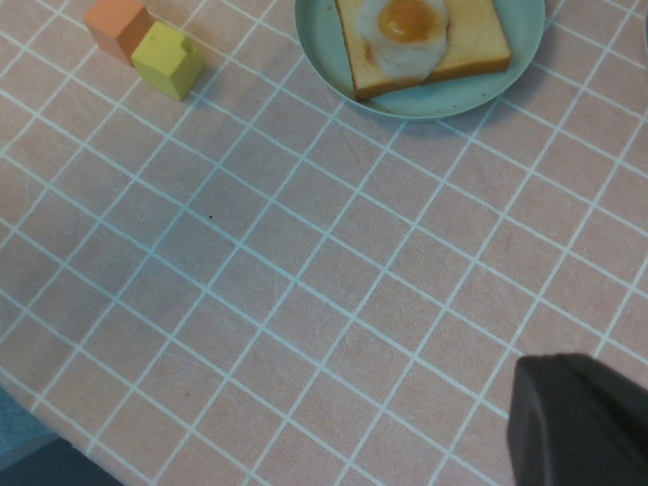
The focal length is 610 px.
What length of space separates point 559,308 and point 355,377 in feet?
0.47

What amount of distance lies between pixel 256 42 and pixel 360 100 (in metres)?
0.10

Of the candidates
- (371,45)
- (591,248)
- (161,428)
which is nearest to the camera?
(161,428)

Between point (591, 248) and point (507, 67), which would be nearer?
point (591, 248)

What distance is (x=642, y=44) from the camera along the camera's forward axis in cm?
47.1

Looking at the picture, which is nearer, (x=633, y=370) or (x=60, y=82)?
(x=633, y=370)

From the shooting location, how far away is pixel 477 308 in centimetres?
41.3

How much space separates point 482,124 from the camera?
1.492 feet

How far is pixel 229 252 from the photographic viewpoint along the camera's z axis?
431 mm

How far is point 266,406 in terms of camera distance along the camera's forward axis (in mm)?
398

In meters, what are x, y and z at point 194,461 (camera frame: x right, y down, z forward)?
(-0.083, 0.140, 0.389)

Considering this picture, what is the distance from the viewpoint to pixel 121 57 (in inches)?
18.59

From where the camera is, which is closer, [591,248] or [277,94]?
[591,248]

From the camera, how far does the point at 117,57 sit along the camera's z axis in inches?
18.86

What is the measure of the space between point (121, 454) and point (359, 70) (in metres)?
0.31

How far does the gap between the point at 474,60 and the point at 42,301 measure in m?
0.35

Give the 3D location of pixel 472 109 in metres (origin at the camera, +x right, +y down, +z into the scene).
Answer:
(0.110, -0.099, 0.458)

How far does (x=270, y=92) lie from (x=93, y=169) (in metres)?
0.14

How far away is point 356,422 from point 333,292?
0.285 feet

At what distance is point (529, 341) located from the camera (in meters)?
0.41

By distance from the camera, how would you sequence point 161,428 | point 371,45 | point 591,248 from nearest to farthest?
point 161,428, point 591,248, point 371,45

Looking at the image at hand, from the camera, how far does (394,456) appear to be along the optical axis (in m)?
0.39

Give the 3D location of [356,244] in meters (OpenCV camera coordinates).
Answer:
(0.022, 0.001, 0.429)
